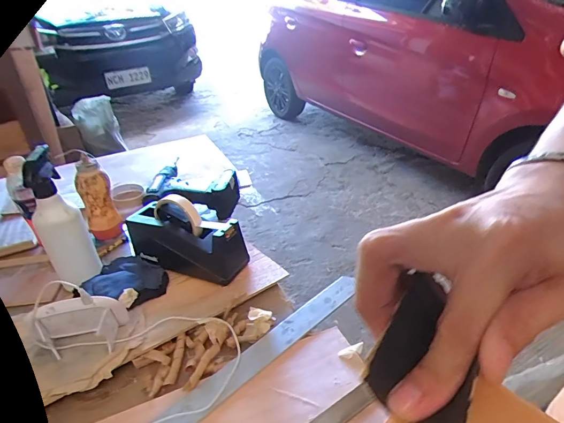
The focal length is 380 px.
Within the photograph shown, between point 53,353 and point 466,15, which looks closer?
point 53,353

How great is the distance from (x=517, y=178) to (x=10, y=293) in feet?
2.519

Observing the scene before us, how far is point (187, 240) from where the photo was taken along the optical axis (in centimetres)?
61.8

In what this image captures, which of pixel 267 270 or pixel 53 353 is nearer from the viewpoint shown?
pixel 53 353

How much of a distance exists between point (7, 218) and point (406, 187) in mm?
1992

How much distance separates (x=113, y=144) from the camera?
208.9 centimetres

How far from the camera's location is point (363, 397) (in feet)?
1.477

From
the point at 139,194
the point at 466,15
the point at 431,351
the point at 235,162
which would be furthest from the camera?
the point at 235,162

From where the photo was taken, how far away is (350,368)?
1.620ft

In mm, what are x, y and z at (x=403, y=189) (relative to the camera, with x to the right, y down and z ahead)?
(737, -134, 2286)

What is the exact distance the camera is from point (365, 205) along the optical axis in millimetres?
2195

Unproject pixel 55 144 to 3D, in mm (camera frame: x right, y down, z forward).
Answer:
(-1091, -321, 1818)

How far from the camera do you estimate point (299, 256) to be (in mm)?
1824

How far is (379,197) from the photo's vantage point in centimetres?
226.6

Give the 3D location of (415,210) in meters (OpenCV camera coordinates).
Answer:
(0.707, -0.007, 2.000)

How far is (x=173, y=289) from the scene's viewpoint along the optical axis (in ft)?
2.026

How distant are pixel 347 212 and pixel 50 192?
171.0cm

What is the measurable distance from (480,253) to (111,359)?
18.88 inches

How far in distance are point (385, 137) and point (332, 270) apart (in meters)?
1.511

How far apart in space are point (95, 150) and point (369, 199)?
156.5 cm

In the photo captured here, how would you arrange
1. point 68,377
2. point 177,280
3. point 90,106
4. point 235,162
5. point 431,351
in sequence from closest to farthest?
point 431,351 < point 68,377 < point 177,280 < point 90,106 < point 235,162

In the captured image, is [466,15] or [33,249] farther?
[466,15]

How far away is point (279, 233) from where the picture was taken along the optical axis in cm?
201.8
